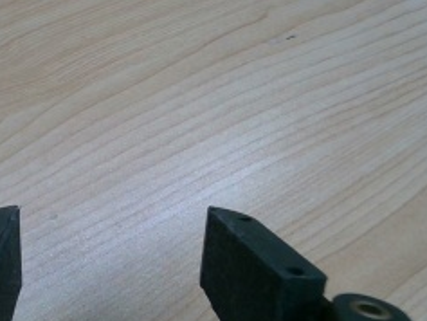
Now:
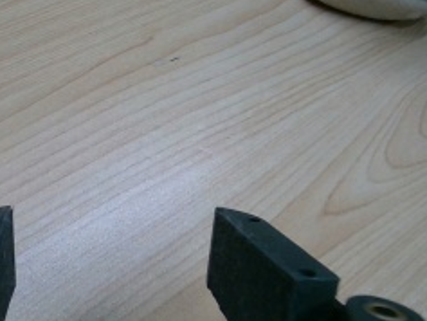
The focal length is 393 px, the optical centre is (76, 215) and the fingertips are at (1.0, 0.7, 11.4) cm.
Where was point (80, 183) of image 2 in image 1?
[201, 155]
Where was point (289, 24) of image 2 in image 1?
[416, 2]
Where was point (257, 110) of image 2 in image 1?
[385, 91]
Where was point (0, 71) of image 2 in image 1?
[115, 44]
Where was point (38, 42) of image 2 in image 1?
[150, 17]
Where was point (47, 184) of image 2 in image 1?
[170, 155]
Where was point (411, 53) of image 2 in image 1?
out of view
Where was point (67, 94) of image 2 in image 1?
[182, 69]
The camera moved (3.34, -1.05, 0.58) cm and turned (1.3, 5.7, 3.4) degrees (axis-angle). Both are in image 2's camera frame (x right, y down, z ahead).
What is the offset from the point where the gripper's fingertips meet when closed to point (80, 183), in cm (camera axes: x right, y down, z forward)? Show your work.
Same point in image 1: (201, 155)
Lens distortion: small
Without the rotation = (201, 155) rotated by (-1.3, -5.7, -3.4) degrees = (155, 160)
Shift in x = 155 - 80 = 75 px
Pixels from centre = 155 - 76 = 79 px
Depth = (focal length * move right - pixels from centre * move ahead) / shift = (393 * 3.34 - 79 * 0.58) / 75 = (1312.62 - 45.82) / 75 = 1266.8 / 75 = 16.9 cm
Right of the camera = (x - centre x) * depth / focal length = (80 - 76) * 16.9 / 393 = 0.2 cm
Down from the camera = (y - centre y) * depth / focal length = (183 - 215) * 16.9 / 393 = -1.4 cm
From the fingertips = (right, down, depth) - fingertips = (0.2, -1.4, 16.9) - (1.0, 0.7, 11.4) = (-0.8, -2.1, 5.5) cm
Between the fingers? no
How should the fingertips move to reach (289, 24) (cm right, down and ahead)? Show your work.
Same point in image 1: (416, 2)
Lens distortion: small
Without the rotation = (416, 2) rotated by (-1.3, -5.7, -3.4) degrees = (338, 11)
Shift in x = 338 - 289 = 49 px
Pixels from centre = 338 - 76 = 262 px
Depth = (focal length * move right - pixels from centre * move ahead) / shift = (393 * 3.34 - 262 * 0.58) / 49 = (1312.62 - 151.96) / 49 = 1160.66 / 49 = 23.7 cm
Right of the camera ≈ 13.0 cm
Down from the camera ≈ -11.6 cm
From the fingertips = (right, down, depth) - fingertips = (13.0, -11.6, 23.7) - (1.0, 0.7, 11.4) = (12.0, -12.3, 12.3) cm
Between the fingers? no
